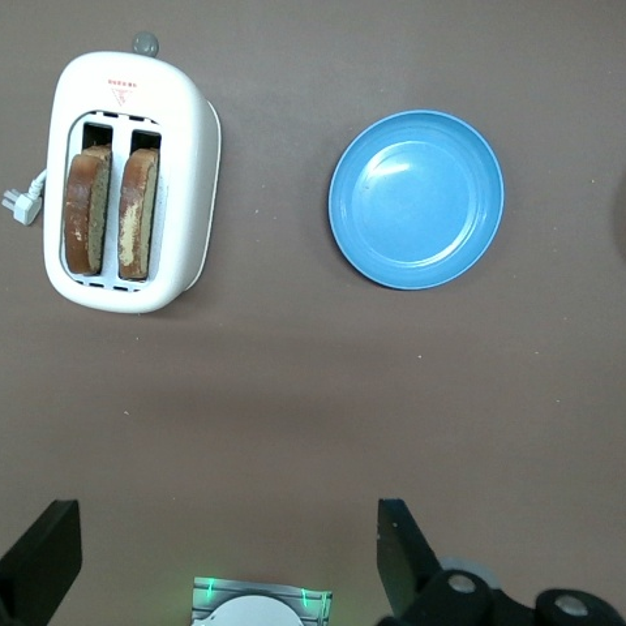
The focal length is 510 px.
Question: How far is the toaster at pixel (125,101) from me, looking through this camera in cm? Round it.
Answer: Approx. 42 cm.

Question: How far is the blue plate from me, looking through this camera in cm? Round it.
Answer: Approx. 58 cm.

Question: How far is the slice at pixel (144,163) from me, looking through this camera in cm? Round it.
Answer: Approx. 39 cm.

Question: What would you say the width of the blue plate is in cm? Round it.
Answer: Approx. 20 cm.

